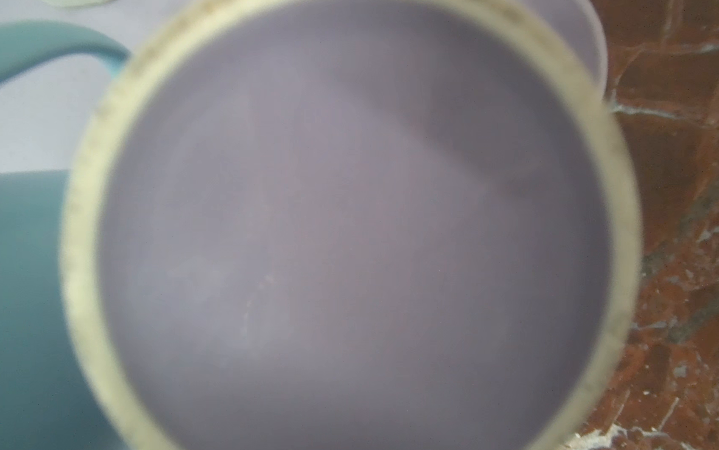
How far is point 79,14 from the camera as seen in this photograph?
0.340 feet

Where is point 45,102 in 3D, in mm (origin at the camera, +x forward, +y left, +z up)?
(108, 118, 43)

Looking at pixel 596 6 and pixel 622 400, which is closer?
pixel 596 6

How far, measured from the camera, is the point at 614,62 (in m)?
0.119

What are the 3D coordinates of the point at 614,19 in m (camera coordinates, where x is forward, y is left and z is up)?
(0.116, -0.102, 0.077)

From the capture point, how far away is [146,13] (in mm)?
104

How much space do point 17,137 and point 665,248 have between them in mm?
280

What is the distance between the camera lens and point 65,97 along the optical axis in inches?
4.25

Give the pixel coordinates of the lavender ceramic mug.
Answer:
(349, 237)

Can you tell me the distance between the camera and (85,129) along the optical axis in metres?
0.110

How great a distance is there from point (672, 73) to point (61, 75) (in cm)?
24.1

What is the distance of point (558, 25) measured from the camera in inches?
4.23

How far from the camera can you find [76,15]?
10.3 centimetres

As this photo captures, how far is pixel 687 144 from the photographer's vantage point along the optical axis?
5.00 inches

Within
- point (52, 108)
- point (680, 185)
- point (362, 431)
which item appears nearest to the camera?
point (362, 431)

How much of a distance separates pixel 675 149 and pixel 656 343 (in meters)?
0.090

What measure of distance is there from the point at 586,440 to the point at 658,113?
156 millimetres
